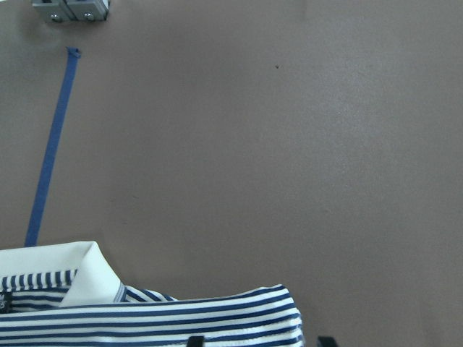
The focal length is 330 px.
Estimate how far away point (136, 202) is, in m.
0.26
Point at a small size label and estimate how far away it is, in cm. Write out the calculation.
Location: (5, 296)
Edge pixels: (6, 292), (6, 313)
Apparent size = 313 - 292 = 21 px
Physical size ≈ 1.5 cm
Depth = focal length * physical size / apparent size = 330 * 1.5 / 21 = 23.6 cm
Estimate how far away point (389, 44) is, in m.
0.28
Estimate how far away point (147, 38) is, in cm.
30.8
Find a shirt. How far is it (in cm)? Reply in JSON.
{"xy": [63, 296], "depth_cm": 24.1}
